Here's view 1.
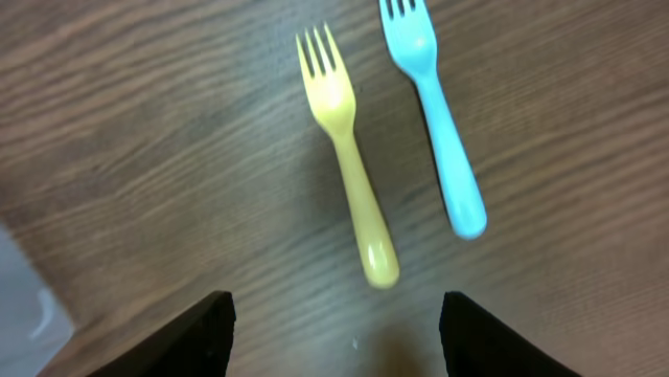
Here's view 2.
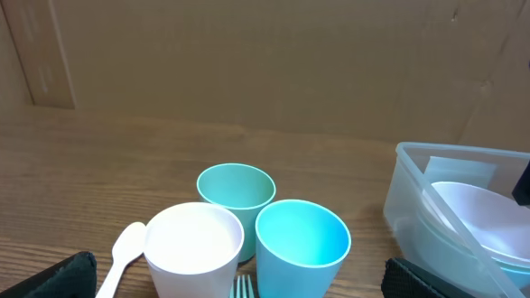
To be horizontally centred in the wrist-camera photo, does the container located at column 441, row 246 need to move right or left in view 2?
left
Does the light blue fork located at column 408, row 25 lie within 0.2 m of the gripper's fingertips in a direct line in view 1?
yes
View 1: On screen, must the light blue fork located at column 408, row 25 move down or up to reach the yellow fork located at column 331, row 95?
down
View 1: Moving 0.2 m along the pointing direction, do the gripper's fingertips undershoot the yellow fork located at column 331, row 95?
no
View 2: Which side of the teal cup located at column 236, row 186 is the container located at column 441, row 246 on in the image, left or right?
right
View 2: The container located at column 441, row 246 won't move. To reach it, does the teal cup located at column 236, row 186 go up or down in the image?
down
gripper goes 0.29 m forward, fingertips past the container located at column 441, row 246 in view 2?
yes
